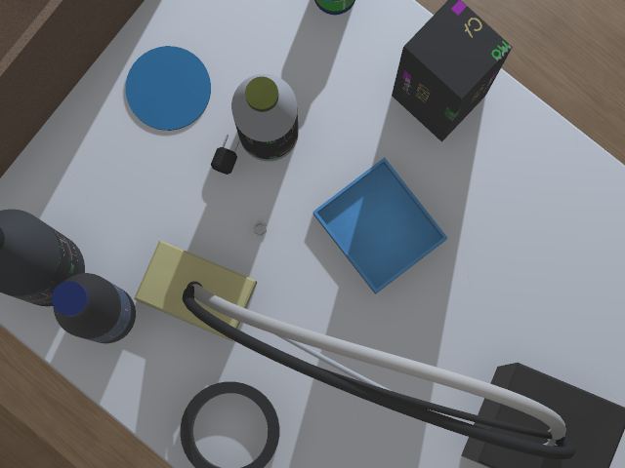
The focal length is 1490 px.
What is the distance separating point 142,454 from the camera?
211.5cm

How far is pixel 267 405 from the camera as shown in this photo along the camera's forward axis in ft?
4.869

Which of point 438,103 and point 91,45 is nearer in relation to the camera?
point 438,103

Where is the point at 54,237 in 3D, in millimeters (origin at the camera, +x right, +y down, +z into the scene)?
(-236, 3, 1362)

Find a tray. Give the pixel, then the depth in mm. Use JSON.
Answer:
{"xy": [380, 225], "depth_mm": 1525}

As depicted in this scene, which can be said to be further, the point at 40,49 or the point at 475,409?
the point at 475,409

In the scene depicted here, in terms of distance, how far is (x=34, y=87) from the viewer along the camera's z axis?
1430 millimetres

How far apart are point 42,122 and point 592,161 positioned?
1.858 ft

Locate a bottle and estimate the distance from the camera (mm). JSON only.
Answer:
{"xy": [93, 308], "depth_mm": 1334}

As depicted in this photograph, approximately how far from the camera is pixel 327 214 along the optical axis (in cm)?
152.7

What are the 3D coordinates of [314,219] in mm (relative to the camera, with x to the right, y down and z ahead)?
(2, -15, 1529)

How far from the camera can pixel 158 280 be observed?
1493 mm

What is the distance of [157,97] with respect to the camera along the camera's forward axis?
1540 mm

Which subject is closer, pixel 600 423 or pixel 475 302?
pixel 600 423

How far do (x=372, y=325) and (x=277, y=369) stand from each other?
106mm

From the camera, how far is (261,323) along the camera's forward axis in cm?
132.4

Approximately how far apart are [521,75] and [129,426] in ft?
3.058

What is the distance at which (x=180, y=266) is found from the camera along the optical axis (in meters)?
1.495

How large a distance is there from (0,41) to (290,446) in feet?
1.687
